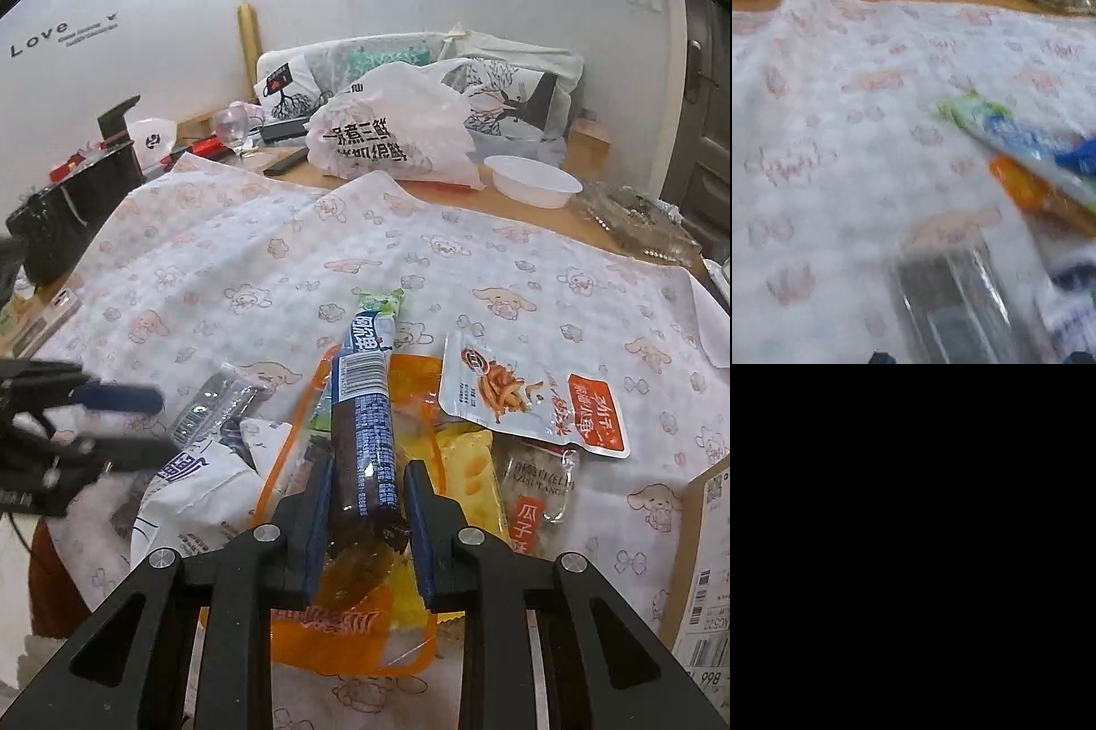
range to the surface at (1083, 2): 482 mm
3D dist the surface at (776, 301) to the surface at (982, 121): 148 mm
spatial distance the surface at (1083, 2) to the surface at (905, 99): 397 mm
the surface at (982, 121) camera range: 222 mm
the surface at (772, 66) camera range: 221 mm
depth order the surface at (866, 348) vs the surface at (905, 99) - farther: the surface at (905, 99)
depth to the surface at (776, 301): 139 mm
